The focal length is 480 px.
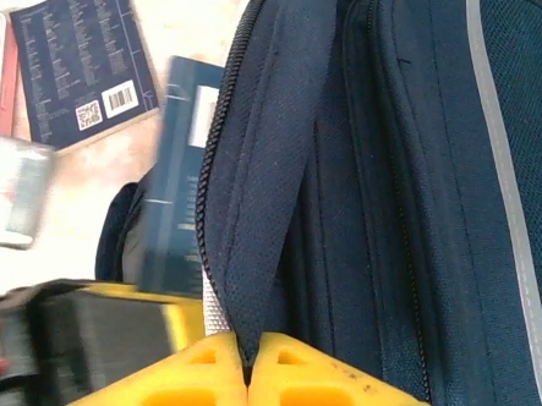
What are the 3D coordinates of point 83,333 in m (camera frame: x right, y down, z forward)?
(-0.072, 0.050, 0.182)

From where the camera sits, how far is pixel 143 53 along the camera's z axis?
45.9 cm

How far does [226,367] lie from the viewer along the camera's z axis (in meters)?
0.077

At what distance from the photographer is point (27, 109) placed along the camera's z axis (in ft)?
1.532

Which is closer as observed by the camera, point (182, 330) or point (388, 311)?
point (388, 311)

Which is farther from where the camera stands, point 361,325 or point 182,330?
point 182,330

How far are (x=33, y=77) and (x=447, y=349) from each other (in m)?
0.479

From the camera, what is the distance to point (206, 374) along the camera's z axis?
0.075 meters

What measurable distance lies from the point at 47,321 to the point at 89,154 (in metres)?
0.299

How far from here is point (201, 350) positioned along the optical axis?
8.3 cm

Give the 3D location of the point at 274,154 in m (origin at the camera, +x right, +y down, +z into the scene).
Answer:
(0.001, -0.010, 0.102)

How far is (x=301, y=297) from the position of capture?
13.9cm

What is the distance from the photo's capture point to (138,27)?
476 millimetres

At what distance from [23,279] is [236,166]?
411 millimetres

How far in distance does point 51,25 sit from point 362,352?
49.5cm

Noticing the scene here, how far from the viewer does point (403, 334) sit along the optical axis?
0.471 feet

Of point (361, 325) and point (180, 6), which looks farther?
point (180, 6)
